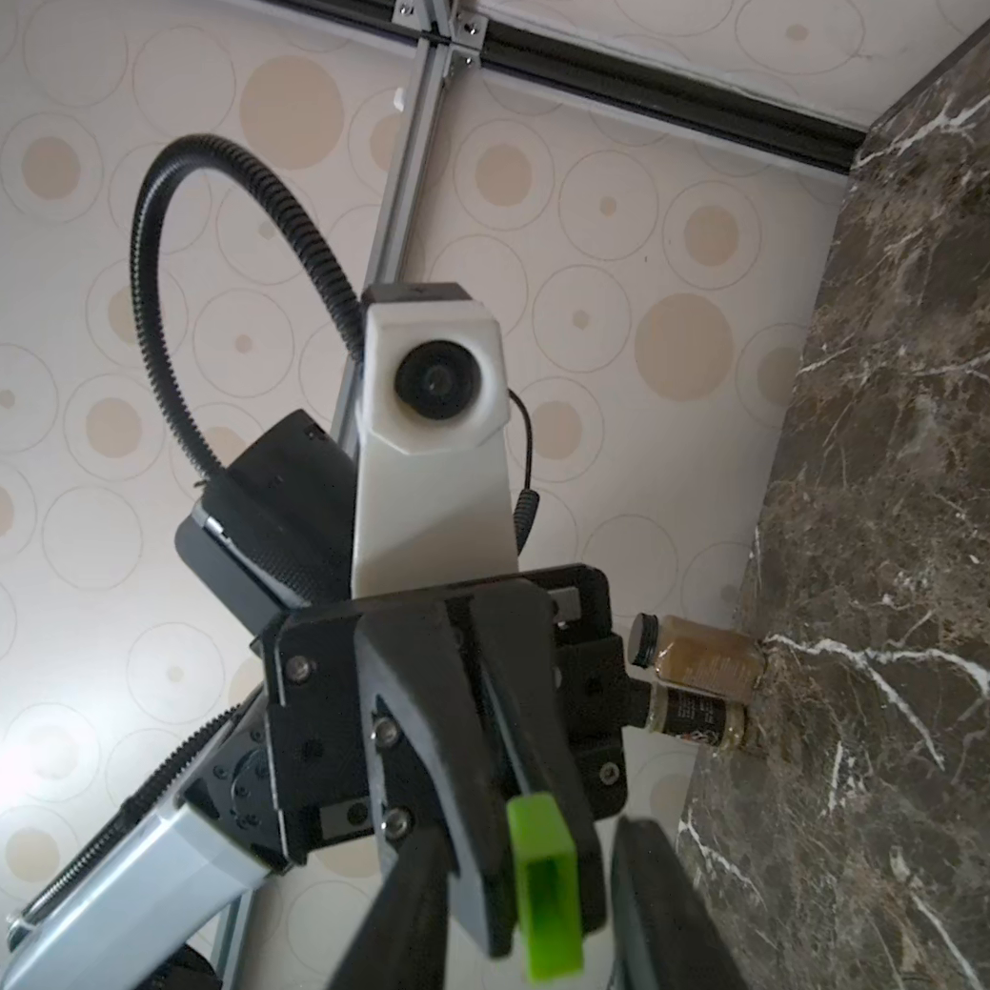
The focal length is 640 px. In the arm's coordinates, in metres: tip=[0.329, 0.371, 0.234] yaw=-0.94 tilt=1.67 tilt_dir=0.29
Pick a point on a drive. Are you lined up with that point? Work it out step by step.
Drive: at (545, 899)
Spot straight below the gripper: (537, 857)
Offset right in the image ≈ -0.005 m
Offset up in the image ≈ -0.001 m
Image right, in the arm's axes = (cos(yaw), sin(yaw)) = (cos(-0.94), sin(-0.94)) = (0.590, -0.808)
Image up, in the arm's axes = (-sin(yaw), cos(yaw)) = (0.808, 0.590)
Move = offset right * image right + offset up * image up = -0.005 * (0.590, -0.808) + (-0.001) * (0.808, 0.590) = (-0.004, 0.003) m
New position = tip + move = (0.329, 0.371) + (-0.004, 0.003) = (0.325, 0.374) m
Distance to move = sqrt((-0.004)^2 + 0.003^2) = 0.005 m
Lined up (within 0.02 m)? 0.005 < 0.02, so yes
